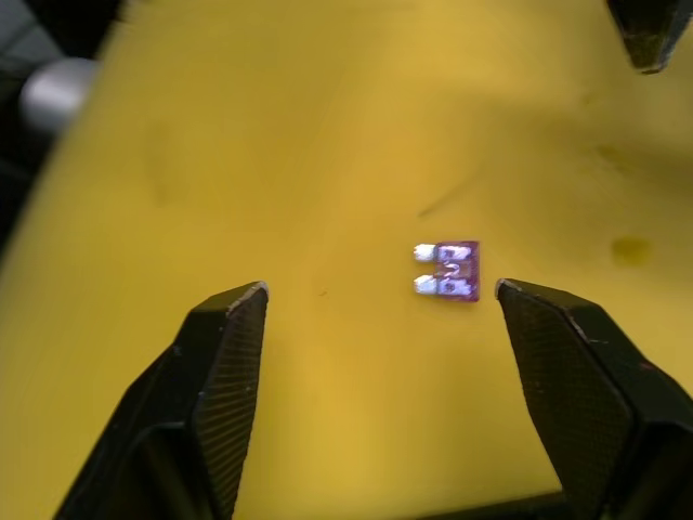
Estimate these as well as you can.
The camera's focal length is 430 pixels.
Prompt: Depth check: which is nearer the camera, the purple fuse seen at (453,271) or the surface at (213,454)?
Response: Looks like the surface at (213,454).

